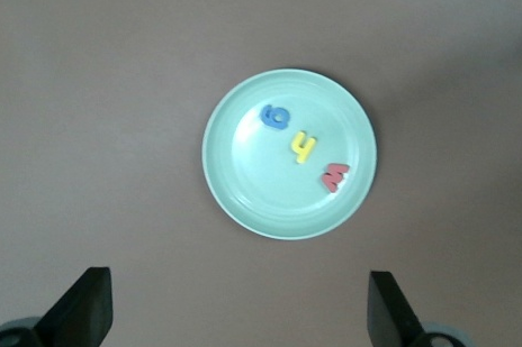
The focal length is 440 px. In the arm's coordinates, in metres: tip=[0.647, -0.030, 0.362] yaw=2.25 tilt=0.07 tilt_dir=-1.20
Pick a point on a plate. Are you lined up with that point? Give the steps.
Plate: pixel (289, 139)
Spot straight below the gripper: (280, 160)
Gap right in the picture ≈ 0.010 m
Gap up in the picture ≈ 0.024 m
Picture right, in the arm's axes = (cos(yaw), sin(yaw)) = (cos(2.25), sin(2.25)) = (-0.628, 0.778)
Picture up, in the arm's axes = (-sin(yaw), cos(yaw)) = (-0.778, -0.628)
Move = gap right × picture right + gap up × picture up = 0.010 × (-0.628, 0.778) + 0.024 × (-0.778, -0.628) = (-0.025, -0.007) m
New position = tip + move = (0.647, -0.030) + (-0.025, -0.007) = (0.622, -0.037) m
Distance to move = √((-0.025)² + (-0.007)²) = 0.026 m
Lined up (within 0.02 m)? 0.026 ≥ 0.02, so no
